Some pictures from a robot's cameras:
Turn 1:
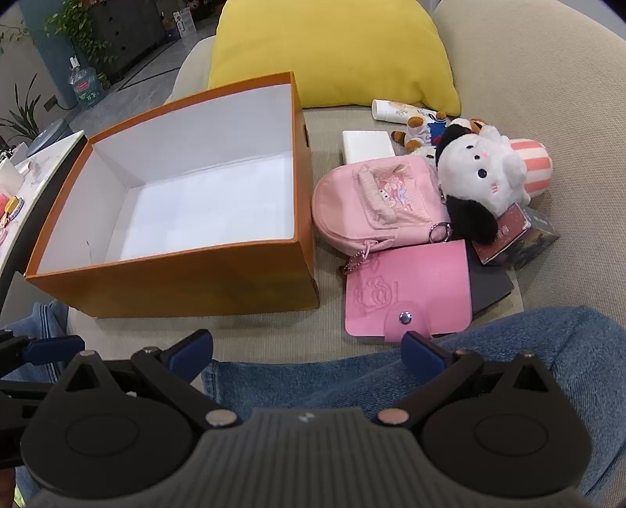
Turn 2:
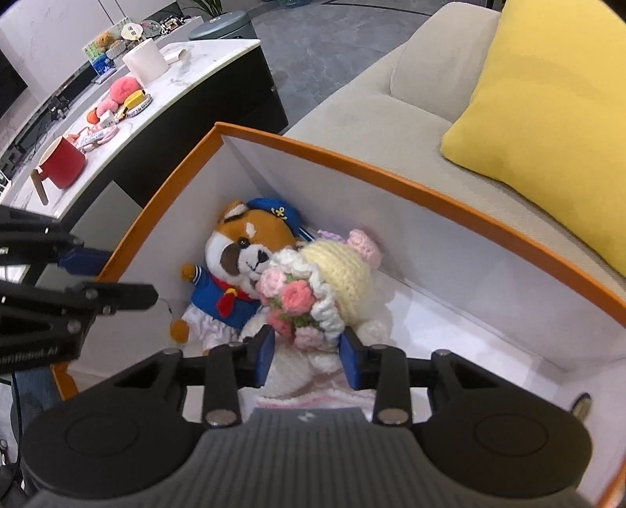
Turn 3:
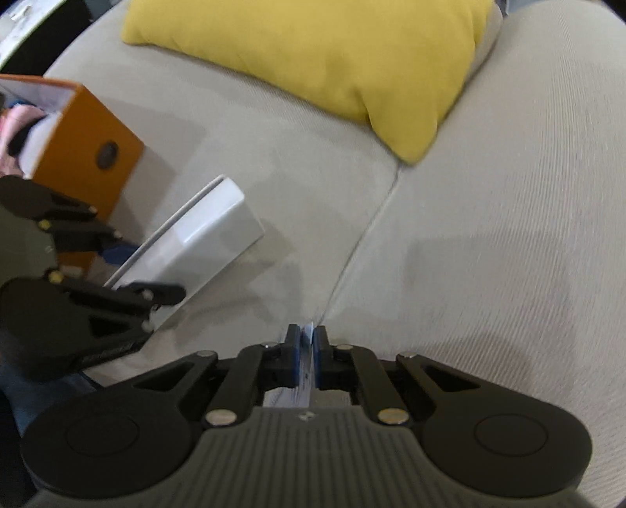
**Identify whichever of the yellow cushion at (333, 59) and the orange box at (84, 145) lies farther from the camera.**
yellow cushion

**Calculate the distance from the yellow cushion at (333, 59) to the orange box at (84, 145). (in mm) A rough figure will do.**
208

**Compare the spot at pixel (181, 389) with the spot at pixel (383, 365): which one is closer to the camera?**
spot at pixel (181, 389)

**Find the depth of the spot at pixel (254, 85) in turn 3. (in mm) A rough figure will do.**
258

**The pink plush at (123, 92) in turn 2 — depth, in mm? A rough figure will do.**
542

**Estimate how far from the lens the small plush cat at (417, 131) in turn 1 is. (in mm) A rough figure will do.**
343

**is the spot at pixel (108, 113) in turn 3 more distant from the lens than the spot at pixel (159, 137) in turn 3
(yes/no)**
no

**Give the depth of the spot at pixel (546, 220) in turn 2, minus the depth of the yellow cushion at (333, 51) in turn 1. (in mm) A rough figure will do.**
-165

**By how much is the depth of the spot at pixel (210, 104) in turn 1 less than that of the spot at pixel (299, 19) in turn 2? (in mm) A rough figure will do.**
1299

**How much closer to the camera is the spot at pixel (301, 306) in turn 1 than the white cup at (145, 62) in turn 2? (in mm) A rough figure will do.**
298

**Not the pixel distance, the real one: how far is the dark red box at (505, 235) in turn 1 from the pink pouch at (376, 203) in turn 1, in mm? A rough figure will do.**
109

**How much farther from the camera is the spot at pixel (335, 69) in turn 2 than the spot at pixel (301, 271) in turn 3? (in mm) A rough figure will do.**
859

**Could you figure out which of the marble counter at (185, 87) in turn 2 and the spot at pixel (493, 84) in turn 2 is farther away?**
marble counter at (185, 87) in turn 2

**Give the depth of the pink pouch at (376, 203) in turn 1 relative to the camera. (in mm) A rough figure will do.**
233

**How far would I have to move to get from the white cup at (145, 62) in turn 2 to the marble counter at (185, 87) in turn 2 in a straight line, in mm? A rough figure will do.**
227

